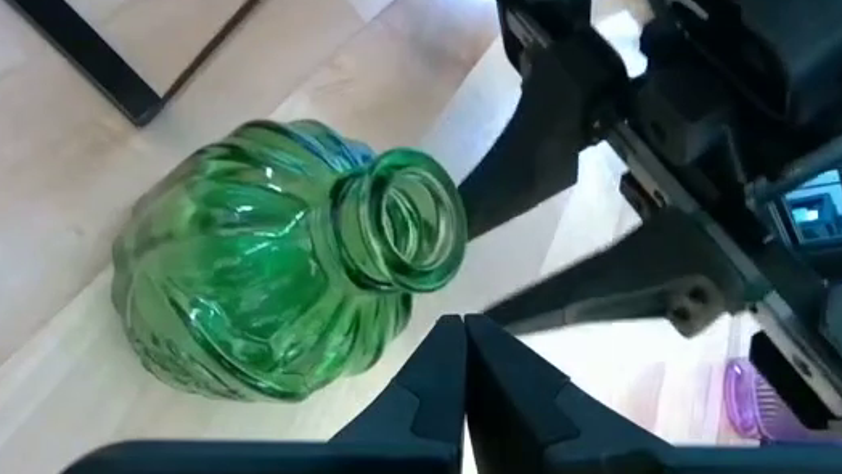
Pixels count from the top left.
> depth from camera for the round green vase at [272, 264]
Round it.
11 centimeters
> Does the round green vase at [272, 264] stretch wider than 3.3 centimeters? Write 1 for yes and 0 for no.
1
